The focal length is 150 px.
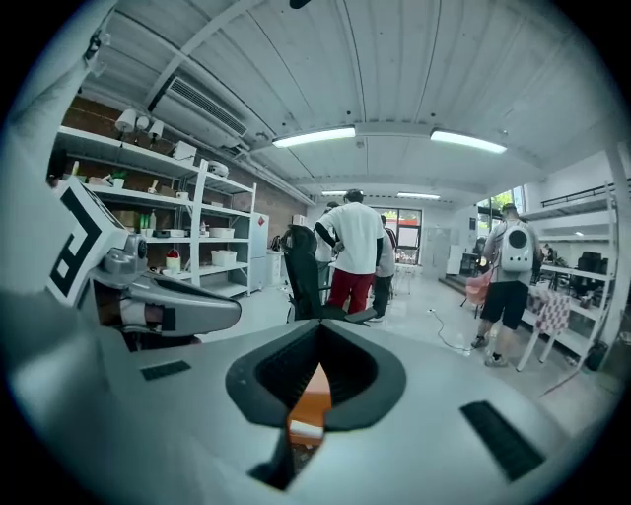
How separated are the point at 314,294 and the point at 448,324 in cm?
236.4

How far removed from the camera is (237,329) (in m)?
1.525

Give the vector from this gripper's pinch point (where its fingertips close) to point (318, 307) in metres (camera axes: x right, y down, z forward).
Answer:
(0.005, 0.270, 0.673)

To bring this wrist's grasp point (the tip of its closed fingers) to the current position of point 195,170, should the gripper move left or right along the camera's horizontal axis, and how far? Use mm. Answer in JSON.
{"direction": "left", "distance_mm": 1459}

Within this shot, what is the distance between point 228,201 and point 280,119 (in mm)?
1730

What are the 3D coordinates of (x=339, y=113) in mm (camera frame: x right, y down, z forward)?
(285, -1885, 1675)

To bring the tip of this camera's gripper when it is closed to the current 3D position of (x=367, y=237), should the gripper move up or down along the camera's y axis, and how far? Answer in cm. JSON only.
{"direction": "up", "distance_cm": 14.8}

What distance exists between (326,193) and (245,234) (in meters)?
2.814

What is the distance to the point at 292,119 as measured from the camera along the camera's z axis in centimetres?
185.0

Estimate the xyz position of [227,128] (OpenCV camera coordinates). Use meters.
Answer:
(-1.338, -1.733, 1.621)

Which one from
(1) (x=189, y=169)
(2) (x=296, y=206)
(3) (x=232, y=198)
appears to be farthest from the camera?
(2) (x=296, y=206)

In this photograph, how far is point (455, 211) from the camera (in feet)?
13.129

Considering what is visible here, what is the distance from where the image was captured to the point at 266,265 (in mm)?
3289

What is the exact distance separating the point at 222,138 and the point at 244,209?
1510 mm

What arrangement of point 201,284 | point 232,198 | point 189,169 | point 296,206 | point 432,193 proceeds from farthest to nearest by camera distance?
point 296,206 > point 432,193 > point 232,198 > point 201,284 > point 189,169

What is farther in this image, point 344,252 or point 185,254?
point 185,254

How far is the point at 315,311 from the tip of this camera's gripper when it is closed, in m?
0.745

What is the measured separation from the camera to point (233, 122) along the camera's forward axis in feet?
5.030

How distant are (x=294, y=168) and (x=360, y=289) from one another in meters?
3.461

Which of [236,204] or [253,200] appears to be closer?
[253,200]

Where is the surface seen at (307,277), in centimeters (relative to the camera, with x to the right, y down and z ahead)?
(-6.5, 15.9, 78.2)

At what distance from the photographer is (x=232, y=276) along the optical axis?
8.445ft

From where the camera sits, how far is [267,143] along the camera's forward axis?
2278 millimetres

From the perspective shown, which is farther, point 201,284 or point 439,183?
point 439,183

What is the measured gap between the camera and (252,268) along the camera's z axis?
8.503ft

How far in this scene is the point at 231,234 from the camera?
2.045m

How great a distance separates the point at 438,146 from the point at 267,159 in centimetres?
349.6
